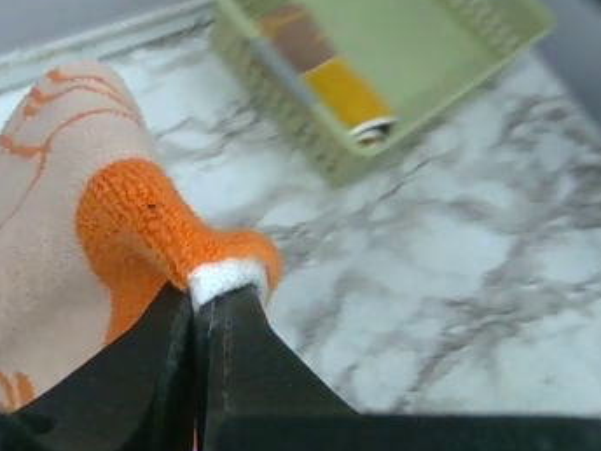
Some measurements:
**Question:** Depth to the point at (549,264), please.
a: 36.0 cm b: 74.1 cm c: 313.4 cm d: 152.4 cm
**Answer:** b

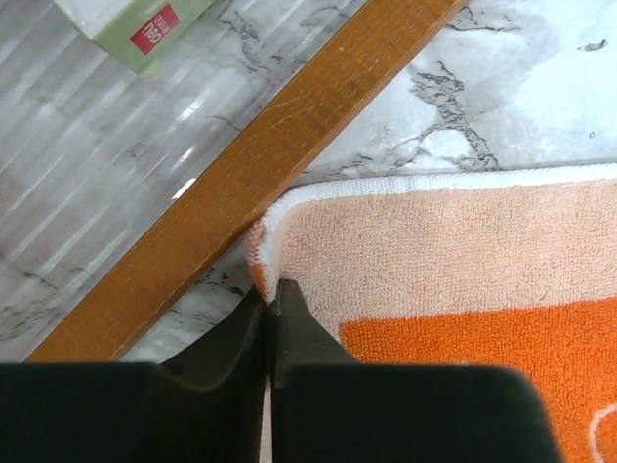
**Question:** Depth to the point at (251,355), please.
a: 3.9 cm b: 8.2 cm
**Answer:** b

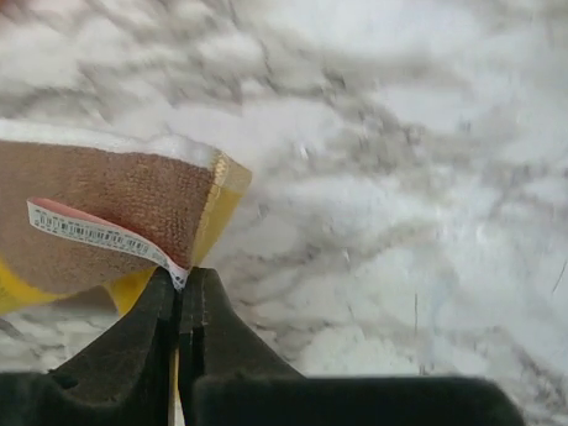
**Question:** Depth to the point at (416,235), please.
a: 73.1 cm b: 33.6 cm c: 7.1 cm d: 15.4 cm
**Answer:** b

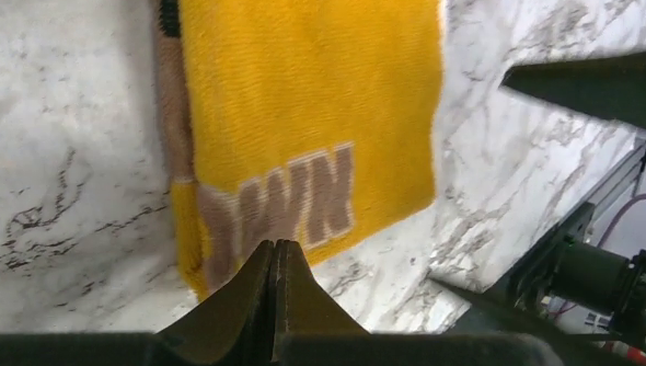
**Question:** Depth to the point at (261,44), please.
a: 6.9 cm b: 3.4 cm c: 14.0 cm
**Answer:** c

